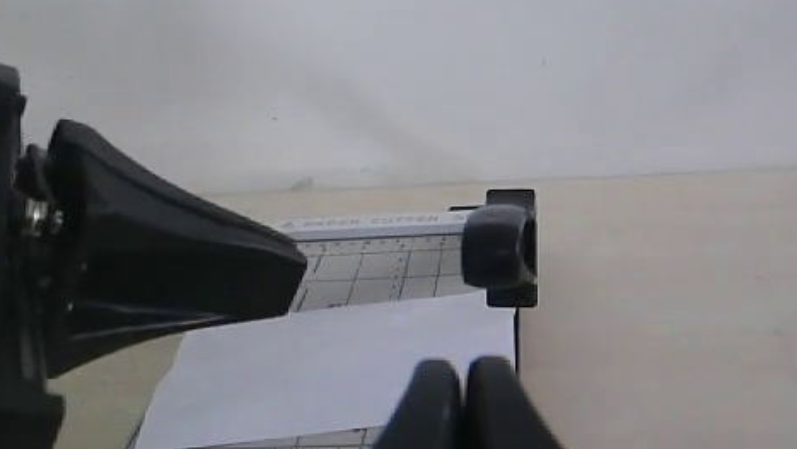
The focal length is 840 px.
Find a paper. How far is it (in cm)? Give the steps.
Pixel: (326, 369)
Endpoints: (153, 393), (514, 346)
Size in pixels = √((514 − 153)² + (393 − 346)²) = 364 px
Physical size ≈ 18.3 cm
Depth = focal length × physical size ÷ size in pixels = 840 × 18.3 ÷ 364 = 42.2 cm
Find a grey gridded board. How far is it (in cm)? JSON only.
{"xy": [376, 258], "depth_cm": 52.9}
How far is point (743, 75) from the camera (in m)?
0.640
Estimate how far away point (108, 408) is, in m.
0.480
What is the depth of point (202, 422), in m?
0.403
